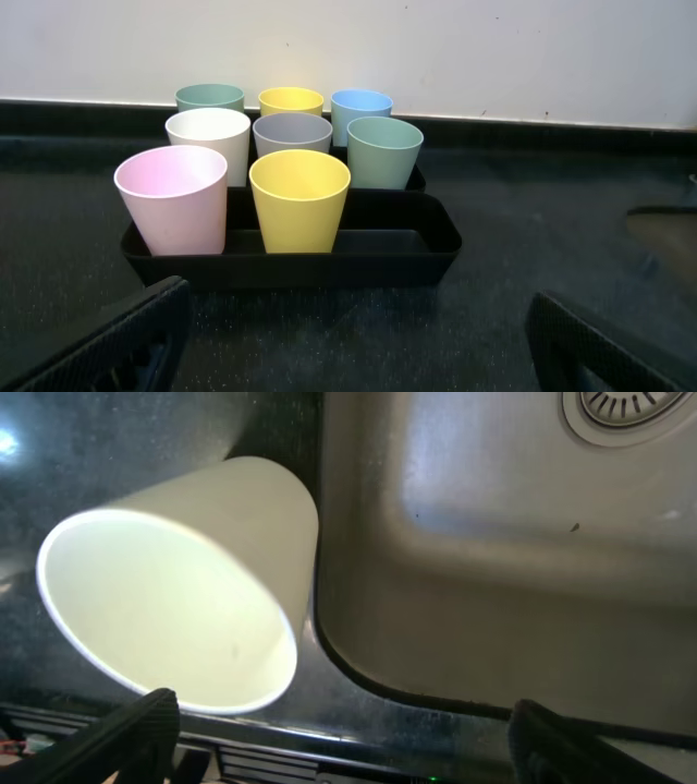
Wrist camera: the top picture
measured distance the pink cup at pixel (172, 202) to the tray at pixel (326, 267): 12 cm
the yellow cup at pixel (300, 202) aperture needed: 7 cm
less depth (the tray at pixel (326, 267) vs the pink cup at pixel (172, 202)): the pink cup
